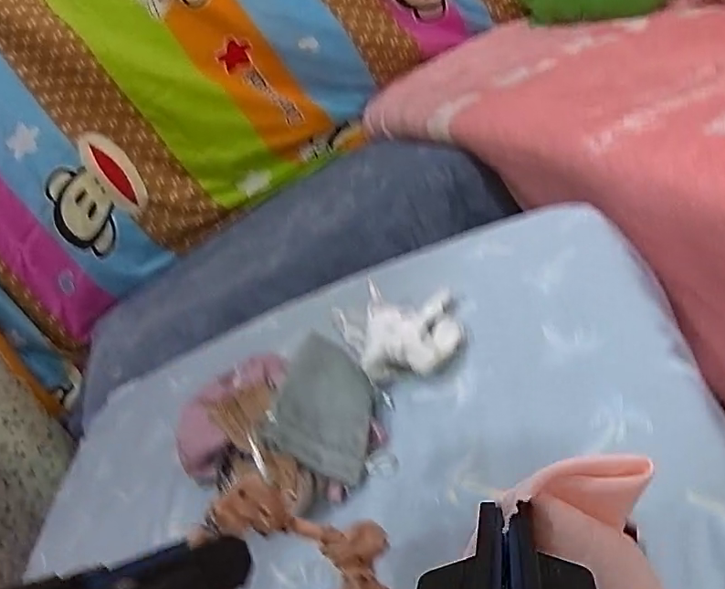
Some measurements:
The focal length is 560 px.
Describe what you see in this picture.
Your dark gripper is at a piece of peach-pink fabric over a light blue padded surface, where a white item and a pile of pink, grey and brown items also lie, with a colorful striped cartoon-monkey fabric and a pink cover behind.

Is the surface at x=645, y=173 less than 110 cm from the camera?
Yes

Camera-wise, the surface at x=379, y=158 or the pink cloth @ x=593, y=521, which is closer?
The nearer to the camera, of the surface at x=379, y=158 and the pink cloth @ x=593, y=521, is the pink cloth @ x=593, y=521.

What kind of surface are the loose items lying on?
They are lying on a light blue, padded-looking surface with a faint pale pattern.

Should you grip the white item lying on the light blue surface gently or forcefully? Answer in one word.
Gently

